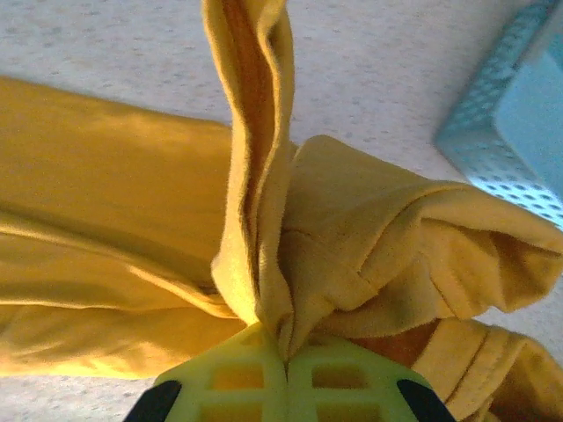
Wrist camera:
<question>Estimate the camera's range to the spot at (259, 364). Use centimetres. Roughly is fine.</question>
<answer>7 centimeters</answer>
<question>the spot at (367, 145) vs the spot at (189, 377), which is further away</question>
<answer>The spot at (367, 145)</answer>
<question>In this picture, how far from the camera is the spot at (69, 145)? Use centimetres. Roughly is fine.</question>
<answer>24 centimeters</answer>
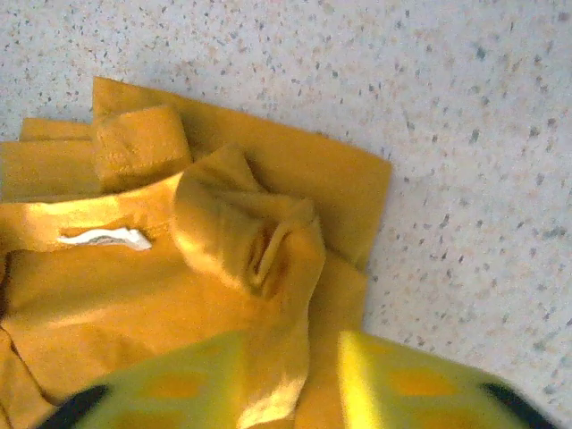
<question>Estimate the camera's range to the spot at (59, 337). Use centimetres. Roughly is fine.</question>
<answer>15 centimeters</answer>
<question>the spot at (60, 295) vs the spot at (290, 298), which is further away</question>
<answer>The spot at (60, 295)</answer>
<question>In this picture, how far from the camera is the spot at (176, 150)? Use centimetres. Roughly is fine.</question>
<answer>15 centimeters</answer>
